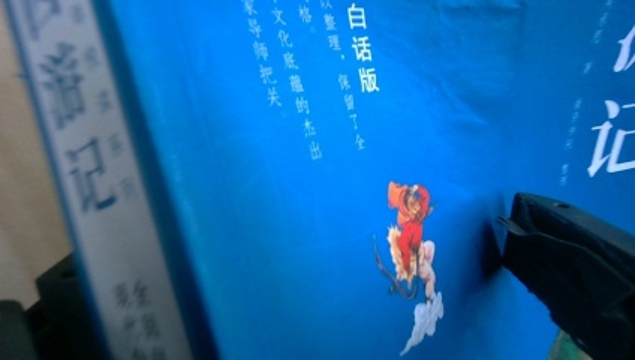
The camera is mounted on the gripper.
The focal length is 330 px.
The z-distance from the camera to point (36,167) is 7.9 centimeters.
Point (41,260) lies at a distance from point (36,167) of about 2.3 centimeters.
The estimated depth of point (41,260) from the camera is 7.4 centimeters.
